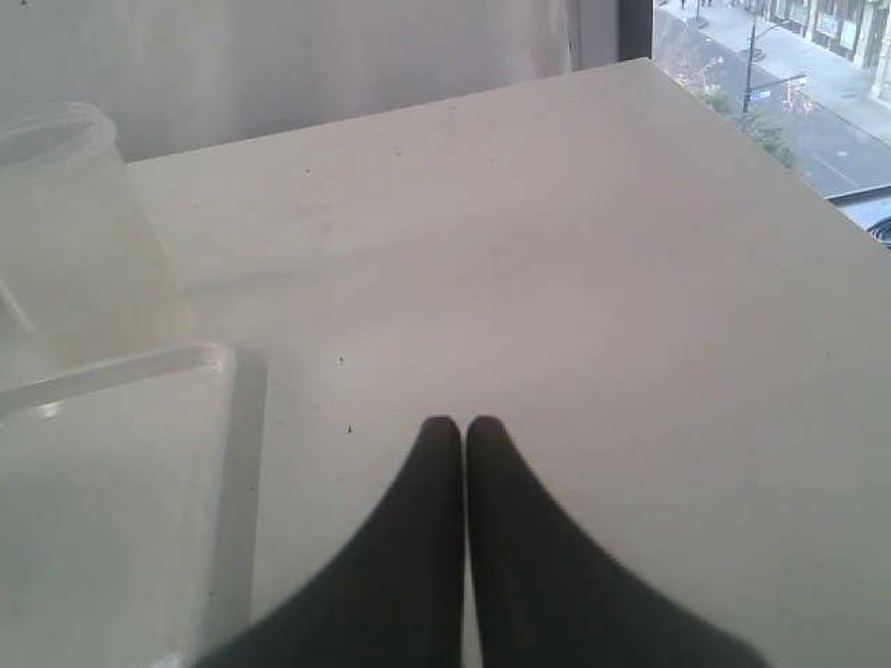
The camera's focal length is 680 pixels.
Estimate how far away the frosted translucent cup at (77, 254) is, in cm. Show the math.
Real size ≈ 15.6 cm
Edge pixels: (36, 117), (109, 357)
Size in pixels = √((109 - 36)² + (357 - 117)²) = 251 px
Distance = focal length × real size / size in pixels = 680 × 15.6 / 251 = 42.3 cm
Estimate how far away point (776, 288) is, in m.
0.421
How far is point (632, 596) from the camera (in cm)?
6.6
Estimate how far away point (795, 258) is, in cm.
44.4
